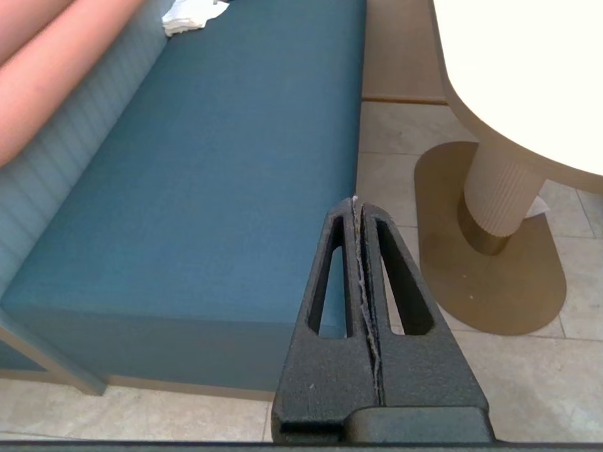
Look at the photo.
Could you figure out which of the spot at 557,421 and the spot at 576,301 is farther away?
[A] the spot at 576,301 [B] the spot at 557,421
[A]
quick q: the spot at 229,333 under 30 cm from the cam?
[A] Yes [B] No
[B]
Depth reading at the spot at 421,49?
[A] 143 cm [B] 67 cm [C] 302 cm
[A]
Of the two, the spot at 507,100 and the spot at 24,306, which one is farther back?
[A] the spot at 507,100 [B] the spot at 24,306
[B]
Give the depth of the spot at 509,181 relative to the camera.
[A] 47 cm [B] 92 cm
[B]
